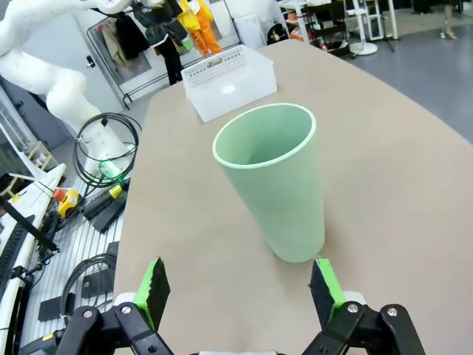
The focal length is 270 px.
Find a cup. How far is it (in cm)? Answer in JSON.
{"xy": [277, 186], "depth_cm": 19.8}
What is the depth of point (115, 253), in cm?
60.0
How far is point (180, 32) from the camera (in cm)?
65.3
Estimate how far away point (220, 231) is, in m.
0.368
